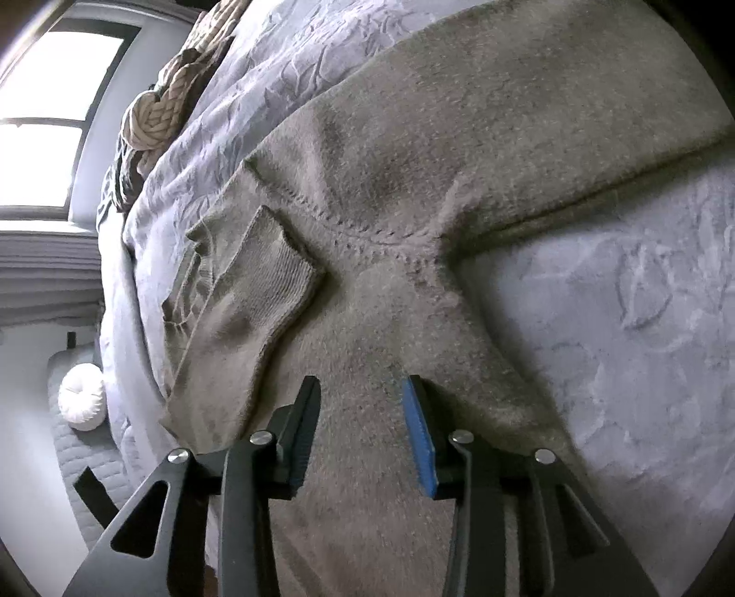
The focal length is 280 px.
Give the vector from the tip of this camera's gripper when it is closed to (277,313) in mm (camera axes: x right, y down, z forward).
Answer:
(-53, -35, 39)

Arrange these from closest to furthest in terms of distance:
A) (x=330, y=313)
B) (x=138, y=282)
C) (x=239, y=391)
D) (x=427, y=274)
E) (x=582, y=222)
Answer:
(x=582, y=222) → (x=427, y=274) → (x=330, y=313) → (x=239, y=391) → (x=138, y=282)

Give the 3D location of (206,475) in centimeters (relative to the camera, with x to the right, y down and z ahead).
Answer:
(-4.5, 4.7, 6.2)

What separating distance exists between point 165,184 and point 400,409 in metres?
0.396

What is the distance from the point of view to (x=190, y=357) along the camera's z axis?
0.831 ft

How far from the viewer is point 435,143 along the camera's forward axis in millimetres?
110

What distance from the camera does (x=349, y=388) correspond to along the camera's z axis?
0.460 ft

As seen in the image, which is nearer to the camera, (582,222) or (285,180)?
(582,222)

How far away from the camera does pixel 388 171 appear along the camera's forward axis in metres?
0.125

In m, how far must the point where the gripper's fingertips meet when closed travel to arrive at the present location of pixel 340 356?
0.023

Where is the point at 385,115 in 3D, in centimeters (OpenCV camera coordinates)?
(1.2, -10.4, 12.3)

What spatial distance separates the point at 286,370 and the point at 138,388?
46.5 centimetres

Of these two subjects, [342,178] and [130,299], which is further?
[130,299]

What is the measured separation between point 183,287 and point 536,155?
1.045 feet

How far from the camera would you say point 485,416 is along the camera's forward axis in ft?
0.319

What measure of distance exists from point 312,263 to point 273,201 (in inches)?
2.47

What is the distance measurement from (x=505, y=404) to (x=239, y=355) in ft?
0.592

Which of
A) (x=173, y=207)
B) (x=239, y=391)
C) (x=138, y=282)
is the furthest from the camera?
(x=138, y=282)

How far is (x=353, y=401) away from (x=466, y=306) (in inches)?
2.90

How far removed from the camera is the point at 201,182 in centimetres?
23.4

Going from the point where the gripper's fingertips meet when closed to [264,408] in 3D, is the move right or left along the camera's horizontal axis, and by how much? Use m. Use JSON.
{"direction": "left", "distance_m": 0.071}

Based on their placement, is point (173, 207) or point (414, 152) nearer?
point (414, 152)

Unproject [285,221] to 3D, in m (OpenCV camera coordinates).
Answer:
(-0.049, -0.058, 0.169)

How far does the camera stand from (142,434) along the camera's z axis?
40.6 cm

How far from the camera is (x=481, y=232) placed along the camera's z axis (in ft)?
0.336

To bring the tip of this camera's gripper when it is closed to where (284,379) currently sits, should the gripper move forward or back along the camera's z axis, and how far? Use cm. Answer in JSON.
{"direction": "forward", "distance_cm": 4.3}

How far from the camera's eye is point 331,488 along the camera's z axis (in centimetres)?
14.6
